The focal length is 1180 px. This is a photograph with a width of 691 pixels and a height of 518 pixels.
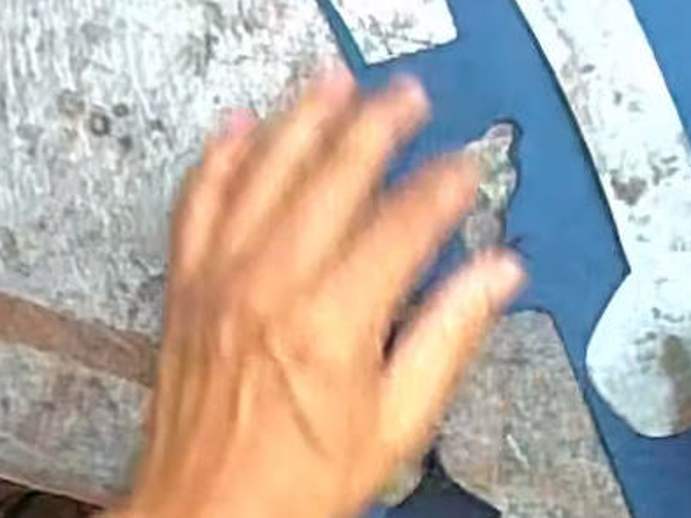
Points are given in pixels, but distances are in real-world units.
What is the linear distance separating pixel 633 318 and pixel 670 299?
0.047ft

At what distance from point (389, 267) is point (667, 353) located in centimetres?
11.6

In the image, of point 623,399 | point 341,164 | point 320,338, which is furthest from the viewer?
point 623,399

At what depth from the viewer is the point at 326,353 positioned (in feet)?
1.073

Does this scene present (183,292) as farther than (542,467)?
No

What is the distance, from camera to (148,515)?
34.3 centimetres

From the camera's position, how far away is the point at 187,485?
340 mm

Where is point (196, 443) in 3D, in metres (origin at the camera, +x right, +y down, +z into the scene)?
(-0.042, 0.052, 0.341)

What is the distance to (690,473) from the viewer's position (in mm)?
402

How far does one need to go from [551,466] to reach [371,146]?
135mm

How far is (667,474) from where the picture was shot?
1.324 feet

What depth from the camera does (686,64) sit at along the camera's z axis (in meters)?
0.390

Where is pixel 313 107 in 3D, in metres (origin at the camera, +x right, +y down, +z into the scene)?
(-0.010, -0.048, 0.381)

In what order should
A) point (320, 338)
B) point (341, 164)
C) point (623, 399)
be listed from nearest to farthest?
point (320, 338)
point (341, 164)
point (623, 399)

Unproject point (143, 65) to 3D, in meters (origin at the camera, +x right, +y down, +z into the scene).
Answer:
(-0.068, -0.066, 0.416)

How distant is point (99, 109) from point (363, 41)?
0.093m

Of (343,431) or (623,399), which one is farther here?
(623,399)

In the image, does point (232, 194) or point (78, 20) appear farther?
point (78, 20)

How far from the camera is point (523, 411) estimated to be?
41.2 centimetres

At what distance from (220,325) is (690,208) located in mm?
162

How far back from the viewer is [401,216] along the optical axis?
0.345 m

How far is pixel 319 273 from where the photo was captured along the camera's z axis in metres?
0.335

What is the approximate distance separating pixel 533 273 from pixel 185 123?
130mm
